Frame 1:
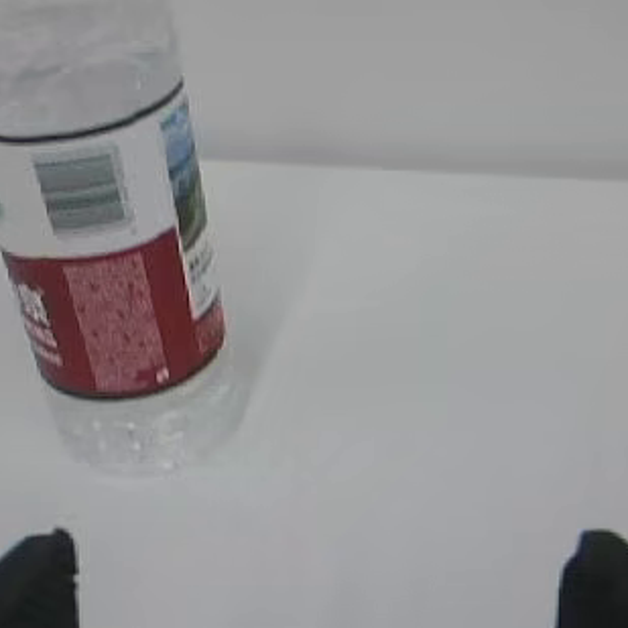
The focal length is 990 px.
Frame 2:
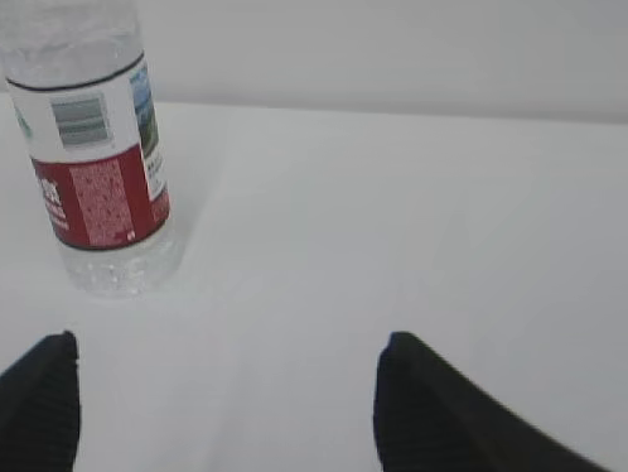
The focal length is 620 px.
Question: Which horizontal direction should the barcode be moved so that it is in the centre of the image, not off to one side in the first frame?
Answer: Right.

